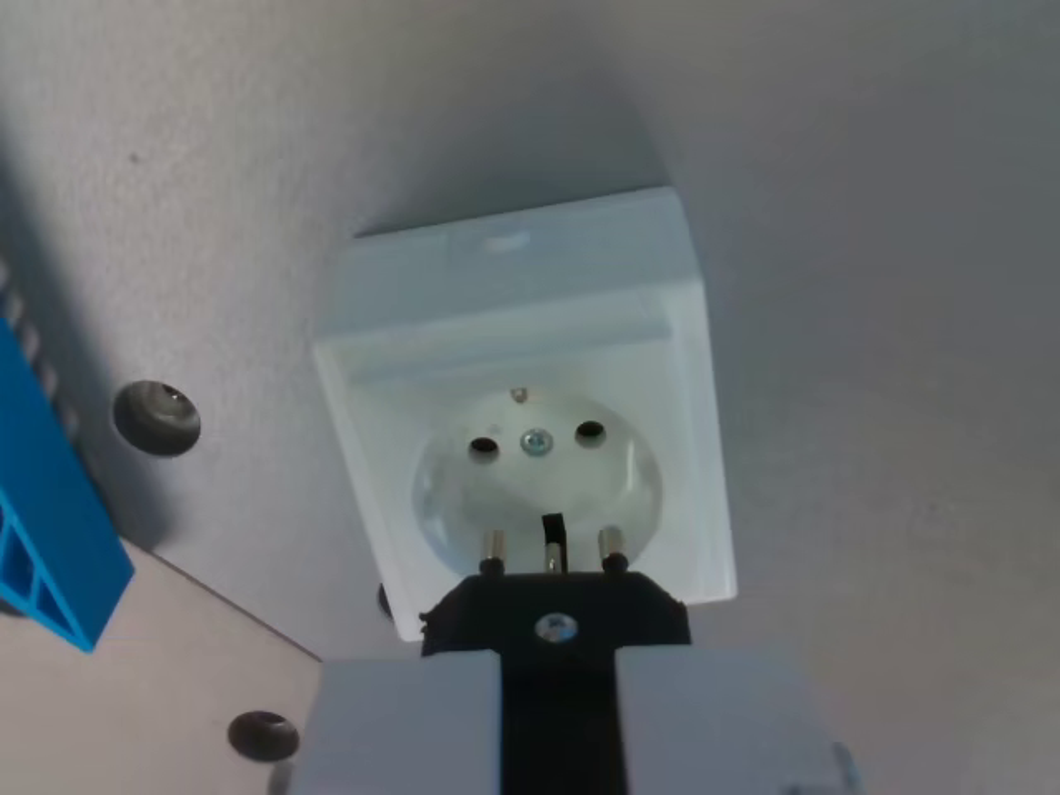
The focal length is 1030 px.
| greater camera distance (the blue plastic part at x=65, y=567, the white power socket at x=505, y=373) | blue plastic part |
